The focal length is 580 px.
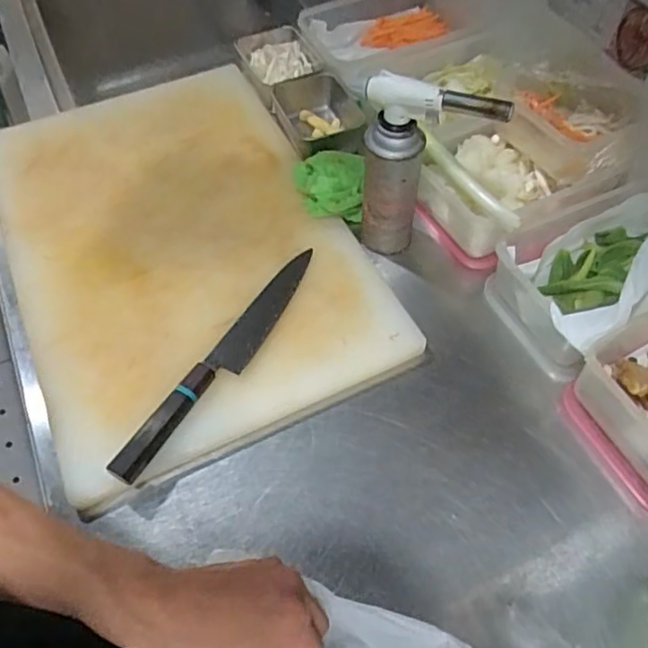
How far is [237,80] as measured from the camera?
0.89 meters

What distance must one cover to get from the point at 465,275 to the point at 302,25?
0.46 m

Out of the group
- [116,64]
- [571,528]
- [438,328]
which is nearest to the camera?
[571,528]

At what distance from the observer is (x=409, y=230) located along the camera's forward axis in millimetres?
739

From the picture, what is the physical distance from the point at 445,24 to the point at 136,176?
0.55 m

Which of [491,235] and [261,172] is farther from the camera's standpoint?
[261,172]

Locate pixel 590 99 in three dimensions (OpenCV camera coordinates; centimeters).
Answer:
(34.0, -28.6, 72.3)

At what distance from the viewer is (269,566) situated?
0.41 m

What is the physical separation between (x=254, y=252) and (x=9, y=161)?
364 mm

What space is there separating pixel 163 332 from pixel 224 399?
0.361 feet

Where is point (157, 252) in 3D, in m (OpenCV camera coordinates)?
(-0.202, -0.087, 0.712)

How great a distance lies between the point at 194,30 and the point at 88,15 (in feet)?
0.78

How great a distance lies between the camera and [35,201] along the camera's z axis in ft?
2.48

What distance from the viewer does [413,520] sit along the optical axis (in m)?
0.56

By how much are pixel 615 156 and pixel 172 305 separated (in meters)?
0.55

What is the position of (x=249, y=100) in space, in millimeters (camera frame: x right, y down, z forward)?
(-111, -334, 869)

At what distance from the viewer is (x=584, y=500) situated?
0.57 m

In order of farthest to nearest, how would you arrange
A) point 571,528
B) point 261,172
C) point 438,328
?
point 261,172 → point 438,328 → point 571,528

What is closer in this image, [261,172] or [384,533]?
[384,533]

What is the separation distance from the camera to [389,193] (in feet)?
2.16

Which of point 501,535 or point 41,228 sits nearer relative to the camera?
point 501,535

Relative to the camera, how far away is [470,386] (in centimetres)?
64.7

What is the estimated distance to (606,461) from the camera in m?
0.59
